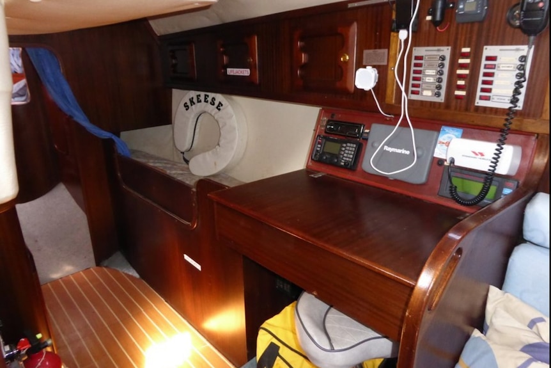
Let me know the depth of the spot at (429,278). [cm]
122.6
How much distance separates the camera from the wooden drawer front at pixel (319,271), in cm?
150.0
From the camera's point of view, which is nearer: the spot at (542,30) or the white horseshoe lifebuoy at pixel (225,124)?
spot at (542,30)
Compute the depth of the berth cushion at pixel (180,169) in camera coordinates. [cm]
294.7
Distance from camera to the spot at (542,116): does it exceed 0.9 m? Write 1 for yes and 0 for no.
1
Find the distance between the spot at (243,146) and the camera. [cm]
263.2
